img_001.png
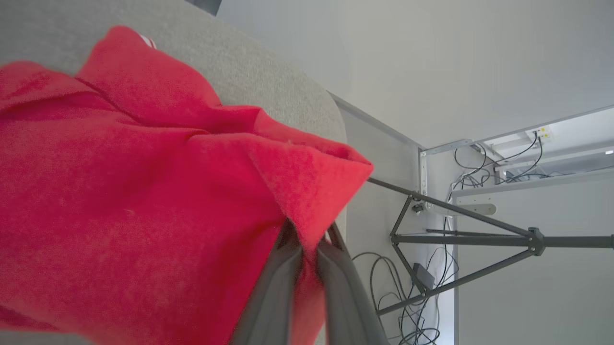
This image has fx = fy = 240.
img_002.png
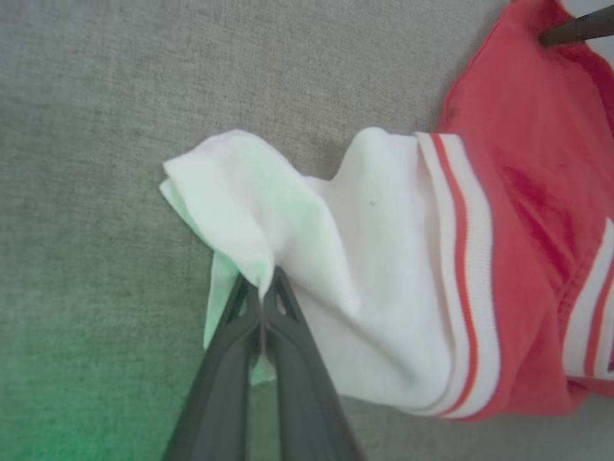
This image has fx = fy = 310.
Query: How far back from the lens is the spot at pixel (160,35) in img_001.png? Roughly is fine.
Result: Around 19 cm.
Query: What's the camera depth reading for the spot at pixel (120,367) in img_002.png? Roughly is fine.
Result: 8 cm.
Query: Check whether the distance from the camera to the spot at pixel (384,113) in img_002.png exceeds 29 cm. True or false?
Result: False
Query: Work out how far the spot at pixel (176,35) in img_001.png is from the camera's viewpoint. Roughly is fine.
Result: The camera is 20 cm from the spot at pixel (176,35) in img_001.png.
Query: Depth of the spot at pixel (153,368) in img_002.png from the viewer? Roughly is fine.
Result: Maybe 8 cm.
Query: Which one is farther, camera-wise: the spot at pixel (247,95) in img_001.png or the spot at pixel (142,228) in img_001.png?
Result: The spot at pixel (247,95) in img_001.png is the farther one.
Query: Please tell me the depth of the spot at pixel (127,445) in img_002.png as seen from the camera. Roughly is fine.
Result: I'd estimate 8 cm.
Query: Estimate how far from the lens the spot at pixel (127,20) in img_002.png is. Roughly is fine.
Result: 10 cm, roughly.
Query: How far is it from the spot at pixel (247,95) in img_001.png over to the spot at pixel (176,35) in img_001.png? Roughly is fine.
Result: 8 cm
